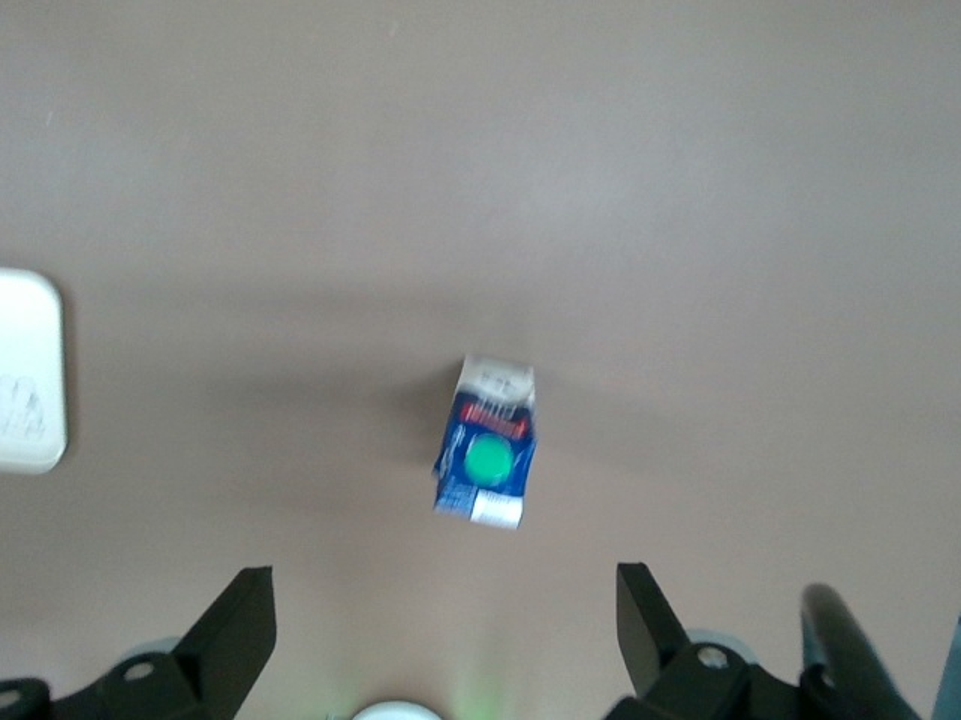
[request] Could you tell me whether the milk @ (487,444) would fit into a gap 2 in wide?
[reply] no
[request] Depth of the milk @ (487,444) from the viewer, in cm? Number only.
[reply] 44.5
